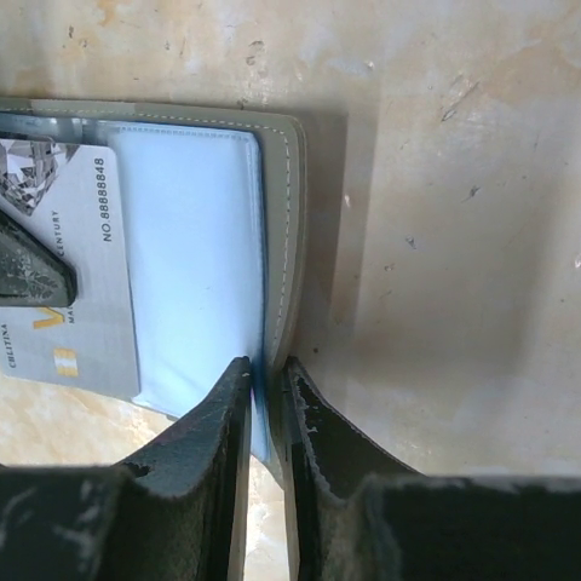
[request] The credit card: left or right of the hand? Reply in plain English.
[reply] To line up with the credit card, the gripper must shift left.
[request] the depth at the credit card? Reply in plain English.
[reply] The depth of the credit card is 0.155 m.
